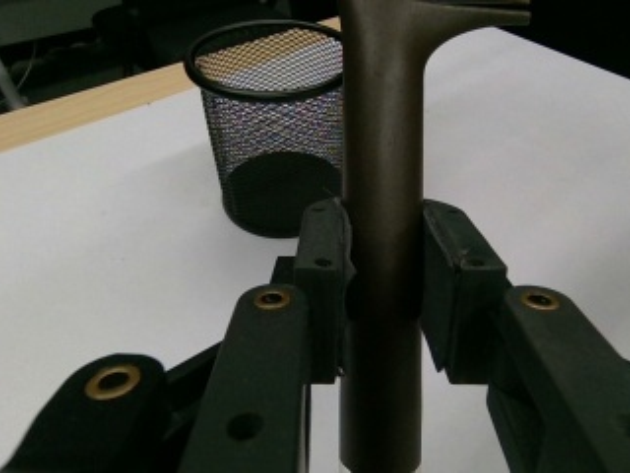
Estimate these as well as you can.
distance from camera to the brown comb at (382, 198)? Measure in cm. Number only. 8.2
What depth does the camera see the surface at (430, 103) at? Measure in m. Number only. 0.378
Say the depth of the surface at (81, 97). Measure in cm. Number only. 42.6
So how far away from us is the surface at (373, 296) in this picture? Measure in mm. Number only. 88
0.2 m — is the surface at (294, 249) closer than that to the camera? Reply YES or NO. NO.
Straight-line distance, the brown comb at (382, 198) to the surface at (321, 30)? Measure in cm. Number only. 19.6
